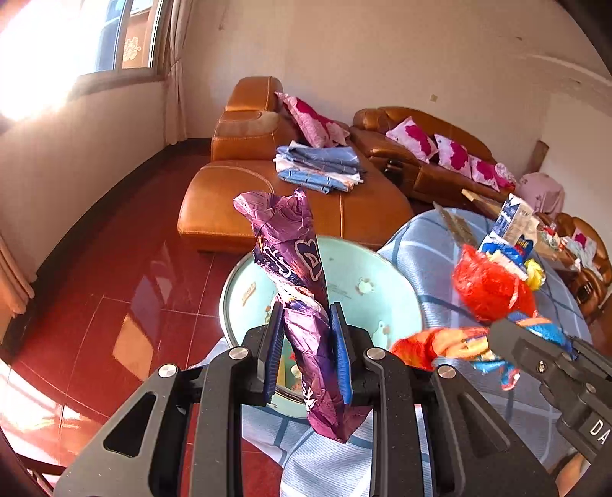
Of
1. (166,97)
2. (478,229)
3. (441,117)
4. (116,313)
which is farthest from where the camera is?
(441,117)

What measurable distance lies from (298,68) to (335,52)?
0.429 m

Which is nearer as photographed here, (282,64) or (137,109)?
(137,109)

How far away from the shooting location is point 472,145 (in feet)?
6.936

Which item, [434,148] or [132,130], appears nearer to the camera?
[132,130]

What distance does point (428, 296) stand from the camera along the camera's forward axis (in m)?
0.245

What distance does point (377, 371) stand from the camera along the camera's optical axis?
7.0 centimetres

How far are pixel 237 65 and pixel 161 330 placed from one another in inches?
96.82

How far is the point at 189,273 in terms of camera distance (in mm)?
968

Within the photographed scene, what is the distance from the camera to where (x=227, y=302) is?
0.703 ft

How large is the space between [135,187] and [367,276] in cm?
195.3

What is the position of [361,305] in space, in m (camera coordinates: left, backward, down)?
(-0.081, -0.339, 0.080)

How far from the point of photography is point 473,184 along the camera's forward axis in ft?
6.022

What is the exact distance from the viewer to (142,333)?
0.692 metres

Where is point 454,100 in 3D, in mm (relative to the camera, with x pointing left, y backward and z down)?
(-1823, -2042, -1857)

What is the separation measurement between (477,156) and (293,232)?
307.5 centimetres

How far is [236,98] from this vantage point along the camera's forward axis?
3.713 ft
